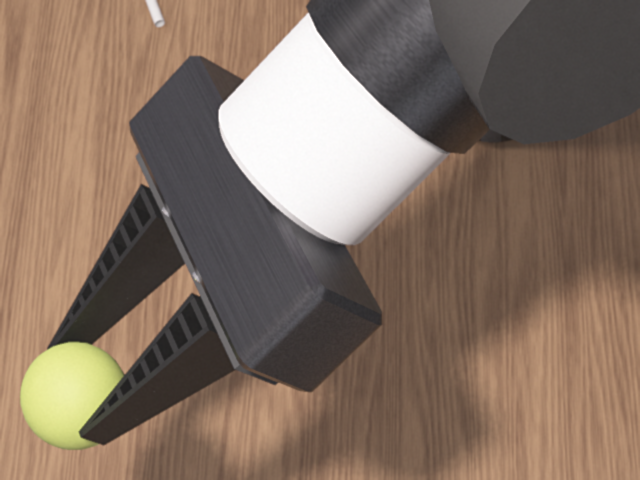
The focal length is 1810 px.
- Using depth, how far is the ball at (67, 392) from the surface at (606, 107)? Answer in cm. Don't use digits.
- Twenty-two centimetres
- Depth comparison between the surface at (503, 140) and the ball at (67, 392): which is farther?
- The surface at (503, 140)
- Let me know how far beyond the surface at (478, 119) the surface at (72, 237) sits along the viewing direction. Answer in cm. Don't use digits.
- Forty centimetres
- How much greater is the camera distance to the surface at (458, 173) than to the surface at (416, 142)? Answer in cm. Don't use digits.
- Forty-one centimetres
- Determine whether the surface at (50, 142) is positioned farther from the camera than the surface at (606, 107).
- Yes
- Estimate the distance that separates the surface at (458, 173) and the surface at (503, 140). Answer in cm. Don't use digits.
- Three centimetres
